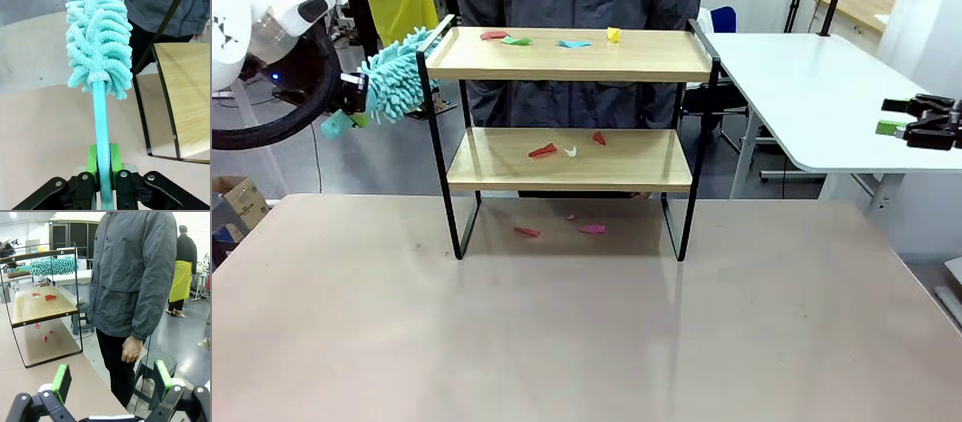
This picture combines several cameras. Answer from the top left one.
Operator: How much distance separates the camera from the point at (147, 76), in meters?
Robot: 0.445m
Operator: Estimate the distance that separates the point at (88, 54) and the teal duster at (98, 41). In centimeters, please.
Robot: 1.2cm
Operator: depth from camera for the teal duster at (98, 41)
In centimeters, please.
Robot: 11.8cm
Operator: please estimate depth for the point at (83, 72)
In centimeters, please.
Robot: 12.2cm
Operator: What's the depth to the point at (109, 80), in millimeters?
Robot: 122mm
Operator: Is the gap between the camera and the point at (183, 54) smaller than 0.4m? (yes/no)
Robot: yes
